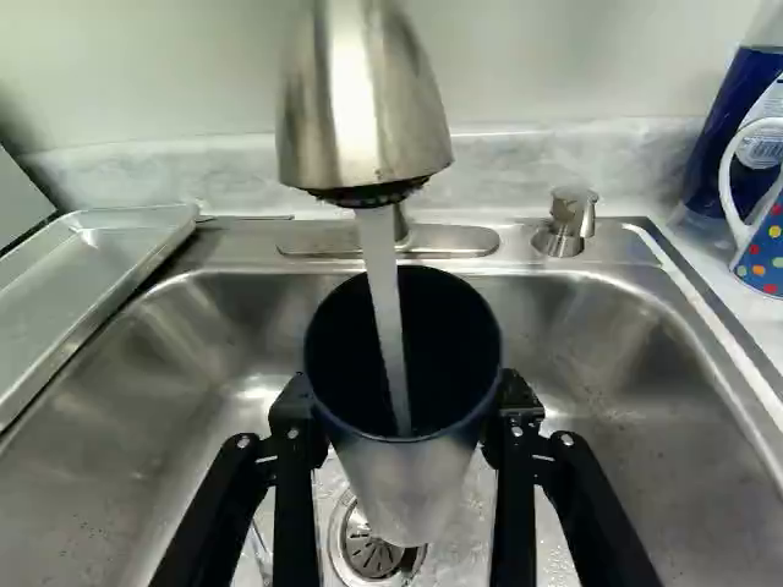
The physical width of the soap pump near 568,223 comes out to 1.7 inches.
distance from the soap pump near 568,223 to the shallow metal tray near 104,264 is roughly 21.2 inches
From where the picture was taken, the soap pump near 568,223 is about 11.4 inches away.
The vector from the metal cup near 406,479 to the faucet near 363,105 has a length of 4.8 inches.
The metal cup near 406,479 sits 4.3 inches from the camera.
